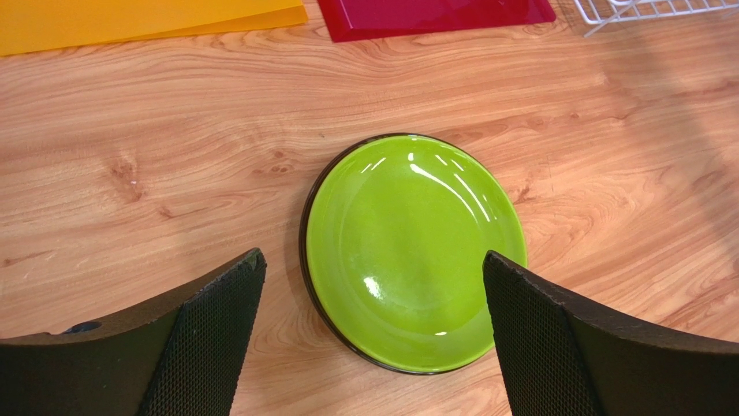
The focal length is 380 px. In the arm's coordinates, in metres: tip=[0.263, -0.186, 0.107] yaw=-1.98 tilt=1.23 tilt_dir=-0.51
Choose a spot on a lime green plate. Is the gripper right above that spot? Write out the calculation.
Lime green plate: pixel (409, 212)
Where the gripper would land: (336, 287)
Error right in the image ≈ 0.049 m
Error up in the image ≈ 0.055 m
Image right, in the arm's axes = (cos(yaw), sin(yaw)) = (cos(-1.98), sin(-1.98)) = (-0.398, -0.917)
Image up, in the arm's axes = (-sin(yaw), cos(yaw)) = (0.917, -0.398)
Move = error right × image right + error up × image up = 0.049 × (-0.398, -0.917) + 0.055 × (0.917, -0.398) = (0.031, -0.067) m
Goal = tip + move = (0.263, -0.186) + (0.031, -0.067) = (0.294, -0.253) m
Length of the move = √(0.031² + (-0.067)²) = 0.074 m
Lined up (within 0.02 m)? 0.074 ≥ 0.02, so no
